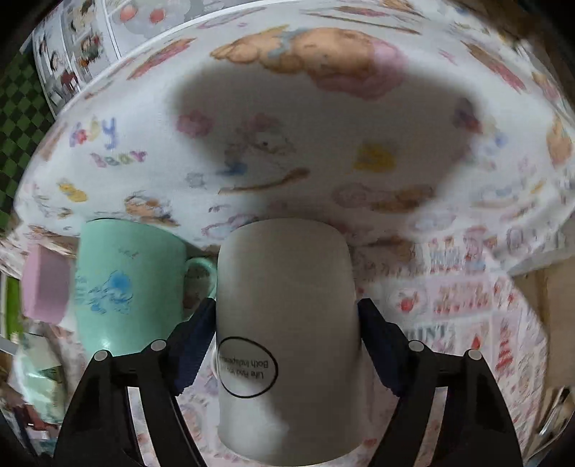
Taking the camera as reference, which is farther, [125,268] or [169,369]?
[125,268]

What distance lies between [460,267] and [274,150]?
0.575 ft

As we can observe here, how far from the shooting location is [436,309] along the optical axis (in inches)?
5.29

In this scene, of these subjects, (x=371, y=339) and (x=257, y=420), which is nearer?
(x=257, y=420)

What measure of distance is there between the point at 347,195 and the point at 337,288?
39mm

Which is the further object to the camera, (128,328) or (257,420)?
(128,328)

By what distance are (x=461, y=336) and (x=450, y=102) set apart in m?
0.169

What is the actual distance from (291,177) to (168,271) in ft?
0.343

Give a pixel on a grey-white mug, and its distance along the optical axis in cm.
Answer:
[288, 323], 7.9 cm

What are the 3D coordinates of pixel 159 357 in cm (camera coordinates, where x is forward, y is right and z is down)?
(6.4, -4.8, 4.3)

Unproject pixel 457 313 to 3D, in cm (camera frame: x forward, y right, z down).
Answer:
(12.9, 13.5, 5.6)

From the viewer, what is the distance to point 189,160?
0.063 meters

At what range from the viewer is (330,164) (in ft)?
0.221

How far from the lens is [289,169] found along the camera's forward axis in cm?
7.0

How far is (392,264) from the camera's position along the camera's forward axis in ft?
0.504

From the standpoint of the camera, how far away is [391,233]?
13.1cm

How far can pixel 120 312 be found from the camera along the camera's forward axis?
9.3cm

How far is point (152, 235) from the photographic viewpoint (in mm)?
117
